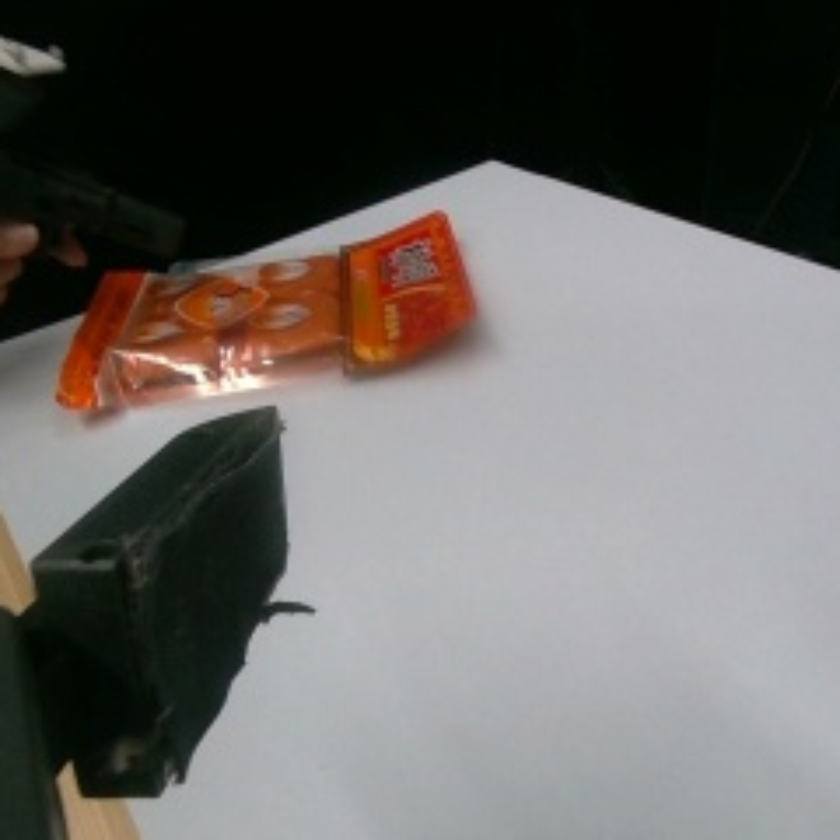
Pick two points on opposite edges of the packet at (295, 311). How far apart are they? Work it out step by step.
Actual size ≈ 25.8 cm
Edges: (66, 353), (466, 280)
Apparent size = sqrt((466 - 66)^2 + (353 - 280)^2) = 407 px
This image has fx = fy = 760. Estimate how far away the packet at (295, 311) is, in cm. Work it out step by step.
Depth = focal length * actual size / apparent size = 760 * 25.8 / 407 = 48.2 cm
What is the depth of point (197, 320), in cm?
50.0
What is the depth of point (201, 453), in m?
0.081
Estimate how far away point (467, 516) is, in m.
0.362
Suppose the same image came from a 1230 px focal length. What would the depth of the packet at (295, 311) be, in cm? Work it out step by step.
Depth = focal length * actual size / apparent size = 1230 * 25.8 / 407 = 78.0 cm
